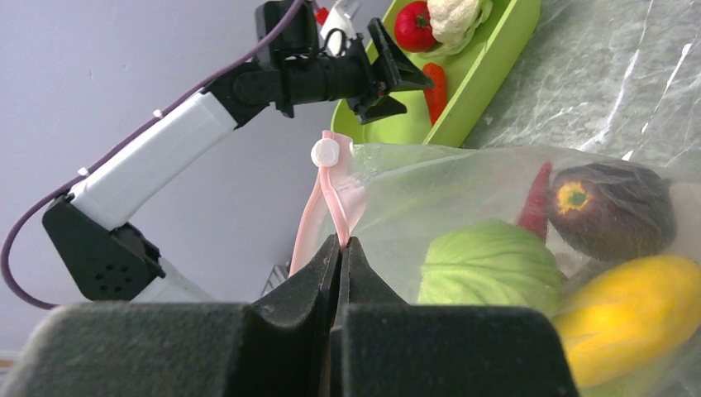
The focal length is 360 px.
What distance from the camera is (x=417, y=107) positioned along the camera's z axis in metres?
0.618

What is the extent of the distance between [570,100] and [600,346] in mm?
283

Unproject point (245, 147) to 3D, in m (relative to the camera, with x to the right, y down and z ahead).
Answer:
(-0.229, -0.100, 0.732)

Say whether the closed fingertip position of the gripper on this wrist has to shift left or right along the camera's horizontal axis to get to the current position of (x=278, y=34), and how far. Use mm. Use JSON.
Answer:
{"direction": "left", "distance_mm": 84}

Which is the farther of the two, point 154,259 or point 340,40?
point 340,40

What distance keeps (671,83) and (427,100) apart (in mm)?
294

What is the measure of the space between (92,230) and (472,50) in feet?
1.801

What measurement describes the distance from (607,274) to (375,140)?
1.550 feet

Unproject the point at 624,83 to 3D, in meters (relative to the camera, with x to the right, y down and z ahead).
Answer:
(0.278, -0.118, 0.369)

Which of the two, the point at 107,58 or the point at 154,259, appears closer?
the point at 154,259

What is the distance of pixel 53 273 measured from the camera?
648mm

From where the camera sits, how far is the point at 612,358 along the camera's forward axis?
23.9 centimetres

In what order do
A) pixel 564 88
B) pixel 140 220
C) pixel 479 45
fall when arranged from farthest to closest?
pixel 140 220, pixel 479 45, pixel 564 88

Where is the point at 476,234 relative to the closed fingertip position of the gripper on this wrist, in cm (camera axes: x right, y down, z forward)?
(9.7, 1.0, 12.5)

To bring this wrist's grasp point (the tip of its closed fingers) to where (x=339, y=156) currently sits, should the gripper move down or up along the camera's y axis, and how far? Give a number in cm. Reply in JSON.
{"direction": "up", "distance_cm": 4.0}

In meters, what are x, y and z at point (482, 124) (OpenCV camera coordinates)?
(0.175, -0.101, 0.499)

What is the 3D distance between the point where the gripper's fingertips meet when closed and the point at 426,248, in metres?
0.145

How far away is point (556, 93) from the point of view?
1.395 feet

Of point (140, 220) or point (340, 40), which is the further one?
point (140, 220)

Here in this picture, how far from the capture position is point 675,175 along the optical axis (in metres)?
0.312

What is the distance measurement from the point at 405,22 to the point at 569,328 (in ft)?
1.695

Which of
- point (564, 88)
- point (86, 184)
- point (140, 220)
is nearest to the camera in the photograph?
point (86, 184)

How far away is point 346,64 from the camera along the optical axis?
0.473 meters

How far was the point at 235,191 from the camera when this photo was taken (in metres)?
0.755

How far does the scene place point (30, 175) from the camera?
0.589m

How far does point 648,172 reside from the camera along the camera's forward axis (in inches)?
12.57

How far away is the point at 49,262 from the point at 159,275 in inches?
15.73
